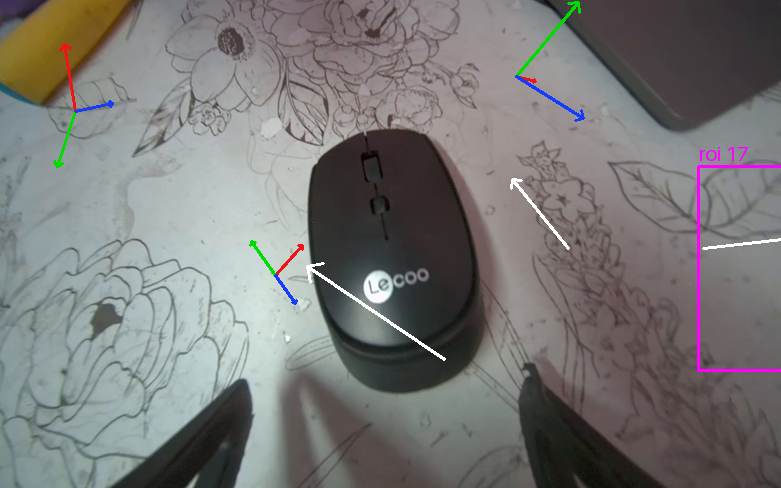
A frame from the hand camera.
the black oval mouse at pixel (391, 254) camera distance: 4 in.
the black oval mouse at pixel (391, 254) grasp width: 2 in.
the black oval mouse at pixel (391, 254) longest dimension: 4 in.
